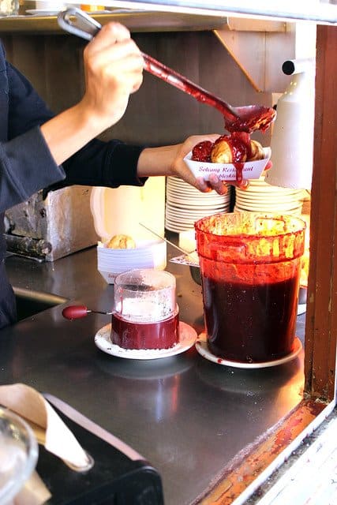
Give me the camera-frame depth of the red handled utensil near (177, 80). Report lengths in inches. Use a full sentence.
The estimated depth of the red handled utensil near (177, 80) from the camera is 55.8 inches.
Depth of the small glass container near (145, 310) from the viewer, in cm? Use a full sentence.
From where the picture was taken, the small glass container near (145, 310) is about 143.6 centimetres away.
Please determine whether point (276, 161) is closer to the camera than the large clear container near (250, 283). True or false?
False.
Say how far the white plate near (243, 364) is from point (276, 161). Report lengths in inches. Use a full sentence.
Point (276, 161) lies at a distance from the white plate near (243, 364) of about 17.3 inches.
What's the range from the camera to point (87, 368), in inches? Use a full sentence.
From the lens, point (87, 368) is about 56.8 inches away.
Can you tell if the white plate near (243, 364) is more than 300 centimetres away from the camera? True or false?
False.
